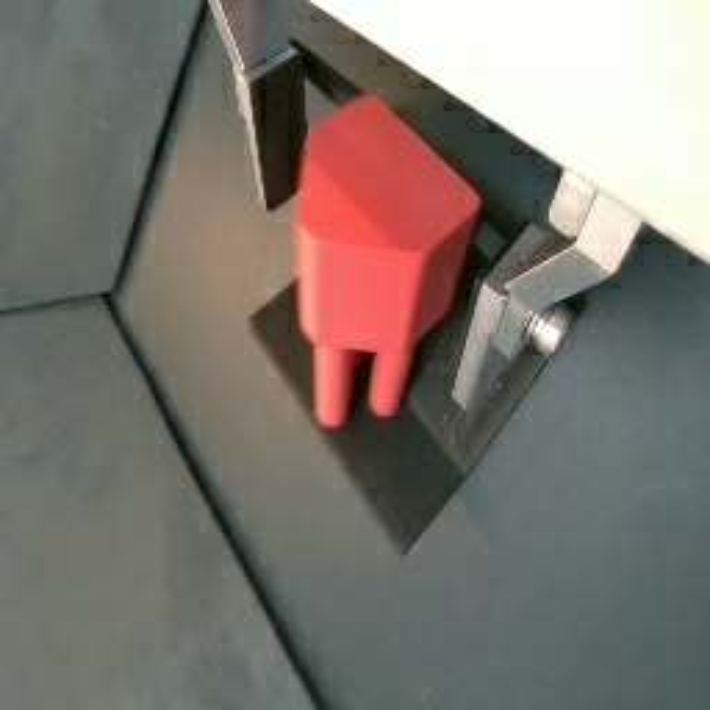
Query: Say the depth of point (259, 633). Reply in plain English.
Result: Approximately 27.3 centimeters.
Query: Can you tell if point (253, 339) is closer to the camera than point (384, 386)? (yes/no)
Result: No.
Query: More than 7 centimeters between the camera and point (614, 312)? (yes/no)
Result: Yes.
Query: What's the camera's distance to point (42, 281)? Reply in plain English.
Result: 35.5 centimeters.
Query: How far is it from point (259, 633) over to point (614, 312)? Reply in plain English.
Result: Just about 24.0 centimeters.
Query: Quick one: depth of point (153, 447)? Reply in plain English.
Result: The depth is 32.0 centimeters.
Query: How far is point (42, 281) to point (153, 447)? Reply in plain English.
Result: Close to 15.0 centimeters.
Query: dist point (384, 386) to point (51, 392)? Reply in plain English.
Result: I get 28.8 centimeters.
